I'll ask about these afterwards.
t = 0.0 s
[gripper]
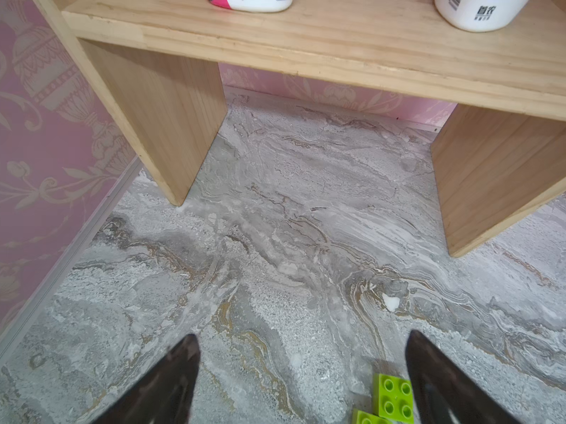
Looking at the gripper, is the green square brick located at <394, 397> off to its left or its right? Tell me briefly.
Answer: Right for the green square brick located at <394, 397>.
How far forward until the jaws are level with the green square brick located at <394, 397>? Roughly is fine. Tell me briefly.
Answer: Roughly 6 centimetres ahead of the tips.
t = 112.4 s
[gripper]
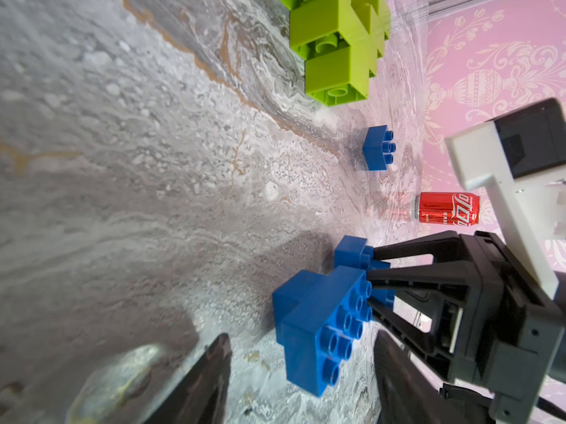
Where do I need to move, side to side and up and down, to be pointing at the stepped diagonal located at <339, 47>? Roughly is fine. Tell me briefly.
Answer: Translate 2 centimetres right and 10 centimetres up.
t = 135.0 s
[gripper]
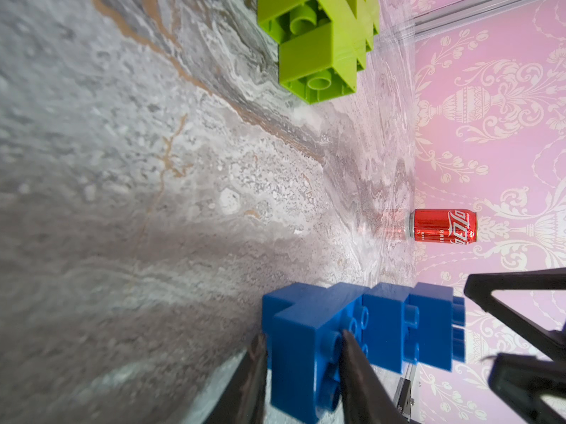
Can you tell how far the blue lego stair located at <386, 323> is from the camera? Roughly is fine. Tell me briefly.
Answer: Roughly 11 centimetres.
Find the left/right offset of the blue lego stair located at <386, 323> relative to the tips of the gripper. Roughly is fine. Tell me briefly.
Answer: 4 centimetres right, approximately.
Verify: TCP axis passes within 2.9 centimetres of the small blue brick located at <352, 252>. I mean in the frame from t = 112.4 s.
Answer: No
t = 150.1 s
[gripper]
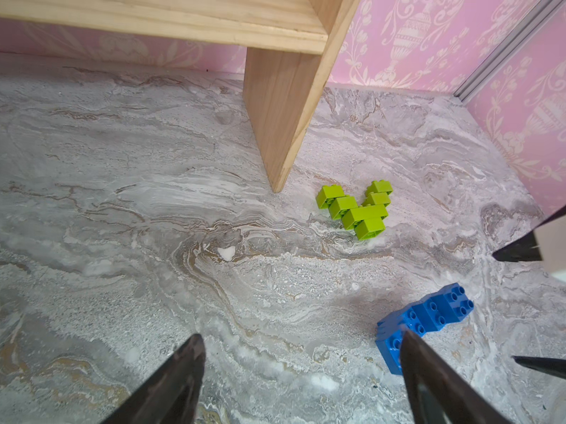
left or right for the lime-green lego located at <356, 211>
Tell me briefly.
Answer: The lime-green lego located at <356, 211>? right.
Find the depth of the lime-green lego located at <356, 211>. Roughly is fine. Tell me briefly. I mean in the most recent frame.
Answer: Somewhere near 35 centimetres.
